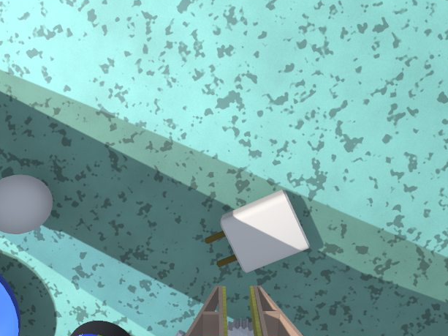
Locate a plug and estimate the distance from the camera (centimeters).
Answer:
(261, 232), 20.9 centimeters

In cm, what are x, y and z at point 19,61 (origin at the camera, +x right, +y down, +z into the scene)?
(-14.0, -7.3, 21.7)

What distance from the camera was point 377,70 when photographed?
0.20 m

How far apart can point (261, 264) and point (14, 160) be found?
0.626ft

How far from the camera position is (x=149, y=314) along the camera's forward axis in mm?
246

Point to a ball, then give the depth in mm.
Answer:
[18,204], 198 mm

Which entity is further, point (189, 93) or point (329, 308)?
point (329, 308)

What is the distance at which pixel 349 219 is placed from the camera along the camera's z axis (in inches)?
8.69

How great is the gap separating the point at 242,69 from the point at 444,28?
0.409 feet

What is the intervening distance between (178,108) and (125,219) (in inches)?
3.56

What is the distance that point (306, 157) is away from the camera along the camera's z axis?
21.5 centimetres

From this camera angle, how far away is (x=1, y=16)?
21.2cm

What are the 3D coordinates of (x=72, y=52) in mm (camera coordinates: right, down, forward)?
(-102, -78, 213)

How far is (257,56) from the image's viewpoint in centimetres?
20.5

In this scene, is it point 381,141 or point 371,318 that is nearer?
point 381,141

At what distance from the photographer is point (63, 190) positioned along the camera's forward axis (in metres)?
0.23

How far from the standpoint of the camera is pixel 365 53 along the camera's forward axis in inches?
7.88

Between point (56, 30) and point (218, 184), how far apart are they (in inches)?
5.93

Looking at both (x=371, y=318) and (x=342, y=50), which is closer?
(x=342, y=50)
